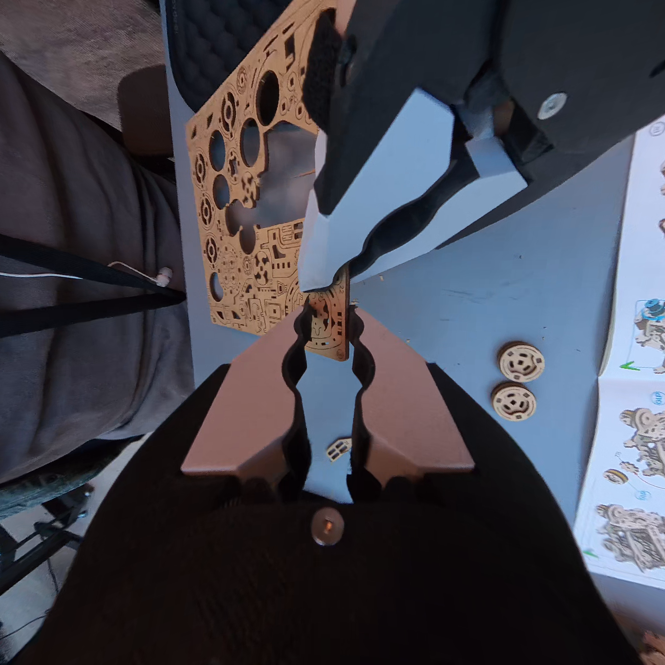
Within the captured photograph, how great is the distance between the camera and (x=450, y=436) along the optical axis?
71 mm

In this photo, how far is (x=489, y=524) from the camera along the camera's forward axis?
54mm

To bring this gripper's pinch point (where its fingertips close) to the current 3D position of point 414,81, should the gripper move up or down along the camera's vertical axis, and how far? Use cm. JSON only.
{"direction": "up", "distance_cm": 4.0}

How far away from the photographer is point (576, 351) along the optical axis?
0.604 ft

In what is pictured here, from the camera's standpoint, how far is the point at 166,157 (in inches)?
14.80

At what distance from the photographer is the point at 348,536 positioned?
49 mm

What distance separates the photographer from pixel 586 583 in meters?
0.05

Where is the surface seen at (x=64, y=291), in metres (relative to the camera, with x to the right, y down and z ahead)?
(-0.212, -0.033, 0.221)

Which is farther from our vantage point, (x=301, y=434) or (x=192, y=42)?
(x=192, y=42)

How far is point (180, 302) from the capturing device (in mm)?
286

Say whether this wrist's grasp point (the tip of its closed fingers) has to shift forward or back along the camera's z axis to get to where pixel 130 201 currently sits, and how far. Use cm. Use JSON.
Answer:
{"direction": "forward", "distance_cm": 10.2}

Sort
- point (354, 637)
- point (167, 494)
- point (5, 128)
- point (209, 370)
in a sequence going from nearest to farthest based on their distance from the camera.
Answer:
1. point (354, 637)
2. point (167, 494)
3. point (5, 128)
4. point (209, 370)

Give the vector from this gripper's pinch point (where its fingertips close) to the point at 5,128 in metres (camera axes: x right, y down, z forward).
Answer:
(-0.210, -0.119, 0.028)

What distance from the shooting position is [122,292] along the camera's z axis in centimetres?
25.7

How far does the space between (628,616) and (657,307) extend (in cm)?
23.1

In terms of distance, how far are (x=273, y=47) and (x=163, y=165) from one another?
0.36 meters

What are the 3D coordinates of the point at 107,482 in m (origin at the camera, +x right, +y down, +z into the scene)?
(-1.308, 0.874, 1.620)

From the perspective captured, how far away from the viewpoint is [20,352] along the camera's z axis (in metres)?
0.20

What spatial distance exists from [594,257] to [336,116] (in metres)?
0.19

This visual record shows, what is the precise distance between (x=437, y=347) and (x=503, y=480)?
156 millimetres

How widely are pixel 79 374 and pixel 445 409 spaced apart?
295 mm

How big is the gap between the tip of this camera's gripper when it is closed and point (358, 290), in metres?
0.07

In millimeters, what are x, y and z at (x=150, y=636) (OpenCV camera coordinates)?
(-25, 42, 39)

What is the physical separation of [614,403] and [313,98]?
240 mm

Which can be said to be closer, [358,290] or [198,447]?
[198,447]

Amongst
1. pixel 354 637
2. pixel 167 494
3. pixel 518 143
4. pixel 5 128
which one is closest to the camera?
pixel 354 637

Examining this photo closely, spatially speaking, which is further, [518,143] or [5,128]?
[5,128]
